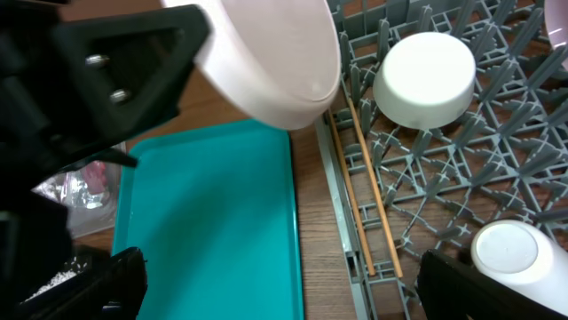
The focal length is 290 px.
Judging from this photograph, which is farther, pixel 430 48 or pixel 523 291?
pixel 430 48

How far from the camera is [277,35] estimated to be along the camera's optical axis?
0.23 m

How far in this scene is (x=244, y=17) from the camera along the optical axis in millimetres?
202

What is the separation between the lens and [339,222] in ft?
0.96

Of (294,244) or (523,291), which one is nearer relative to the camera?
(523,291)

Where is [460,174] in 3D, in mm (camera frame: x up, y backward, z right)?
(-20, -355, 222)

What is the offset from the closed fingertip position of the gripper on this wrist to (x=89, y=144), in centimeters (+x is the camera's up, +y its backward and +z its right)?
(4.3, -6.4, -10.7)

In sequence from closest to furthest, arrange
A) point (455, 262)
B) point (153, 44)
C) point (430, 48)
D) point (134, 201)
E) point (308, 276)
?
point (455, 262) < point (153, 44) < point (430, 48) < point (308, 276) < point (134, 201)

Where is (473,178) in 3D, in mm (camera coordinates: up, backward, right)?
(-23, -340, 228)

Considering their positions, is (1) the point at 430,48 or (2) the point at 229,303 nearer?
(1) the point at 430,48

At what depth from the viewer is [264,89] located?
185 mm

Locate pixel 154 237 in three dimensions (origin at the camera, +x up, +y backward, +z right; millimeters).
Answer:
(-126, -460, -203)

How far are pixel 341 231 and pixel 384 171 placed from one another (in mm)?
134

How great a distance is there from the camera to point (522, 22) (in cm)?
38.6

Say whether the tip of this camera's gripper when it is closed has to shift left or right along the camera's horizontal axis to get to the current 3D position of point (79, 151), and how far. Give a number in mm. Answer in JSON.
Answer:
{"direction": "left", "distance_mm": 111}

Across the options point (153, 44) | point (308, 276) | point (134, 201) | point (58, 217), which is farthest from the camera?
point (134, 201)

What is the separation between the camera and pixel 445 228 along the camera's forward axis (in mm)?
338

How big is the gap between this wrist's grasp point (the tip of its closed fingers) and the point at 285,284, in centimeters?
31.5

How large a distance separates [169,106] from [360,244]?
28.0cm

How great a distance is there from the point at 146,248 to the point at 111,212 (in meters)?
0.10

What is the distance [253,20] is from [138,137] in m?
0.42

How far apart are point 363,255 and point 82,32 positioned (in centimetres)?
34.3

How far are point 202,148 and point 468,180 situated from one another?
15.40 inches

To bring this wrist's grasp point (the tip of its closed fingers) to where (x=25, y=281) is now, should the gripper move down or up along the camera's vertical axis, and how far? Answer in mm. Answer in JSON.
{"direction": "down", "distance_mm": 50}

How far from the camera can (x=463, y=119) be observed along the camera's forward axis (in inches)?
14.44

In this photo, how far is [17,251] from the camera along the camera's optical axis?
18.8 centimetres

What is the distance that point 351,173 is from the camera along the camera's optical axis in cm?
40.3
